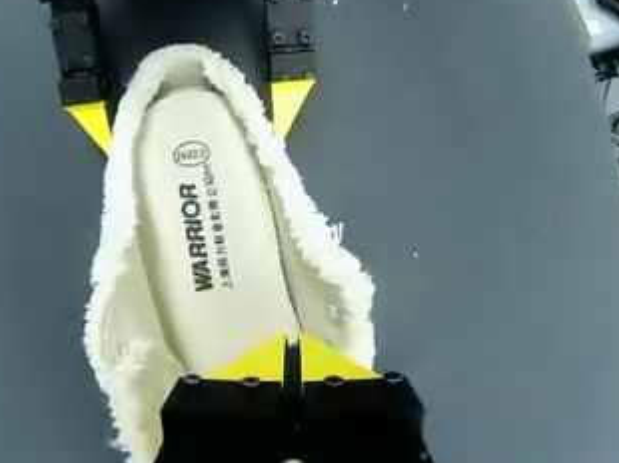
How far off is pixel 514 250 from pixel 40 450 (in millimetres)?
323

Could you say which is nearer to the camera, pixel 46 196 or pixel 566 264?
pixel 46 196

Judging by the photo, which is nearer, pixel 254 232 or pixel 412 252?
pixel 254 232

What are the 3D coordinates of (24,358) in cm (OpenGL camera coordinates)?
(-16.4, -8.0, -19.9)

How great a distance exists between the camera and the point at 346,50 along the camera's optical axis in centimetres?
22.1

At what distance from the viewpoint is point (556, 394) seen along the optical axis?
9.99 inches

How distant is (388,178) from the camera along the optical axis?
227 mm

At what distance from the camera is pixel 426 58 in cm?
22.9

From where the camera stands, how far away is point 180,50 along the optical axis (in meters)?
0.165

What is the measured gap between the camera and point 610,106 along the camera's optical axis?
0.905 m

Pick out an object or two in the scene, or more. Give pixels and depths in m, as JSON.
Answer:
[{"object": "insole", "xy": [216, 242], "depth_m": 0.192}]

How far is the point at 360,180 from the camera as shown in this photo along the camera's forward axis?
225 mm

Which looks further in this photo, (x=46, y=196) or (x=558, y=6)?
(x=558, y=6)

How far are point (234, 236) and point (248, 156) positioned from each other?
0.038m

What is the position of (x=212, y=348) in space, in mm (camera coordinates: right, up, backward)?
(-46, -57, -193)

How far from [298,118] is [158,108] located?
7.4cm

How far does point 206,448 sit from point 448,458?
0.758 ft

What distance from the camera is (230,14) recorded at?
0.211 meters
